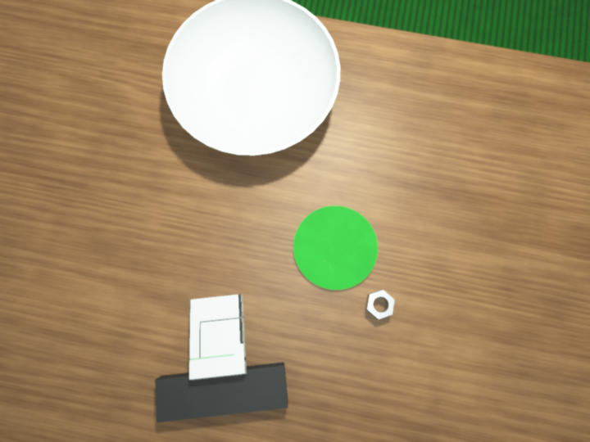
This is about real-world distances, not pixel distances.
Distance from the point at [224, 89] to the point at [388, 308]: 30.5 cm
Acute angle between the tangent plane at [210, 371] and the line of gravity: 75°
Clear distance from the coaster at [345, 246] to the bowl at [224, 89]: 7.4 cm
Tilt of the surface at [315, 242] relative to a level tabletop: 0°
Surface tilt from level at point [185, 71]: 47°
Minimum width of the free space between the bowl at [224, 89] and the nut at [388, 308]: 17.3 cm
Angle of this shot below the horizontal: 80°
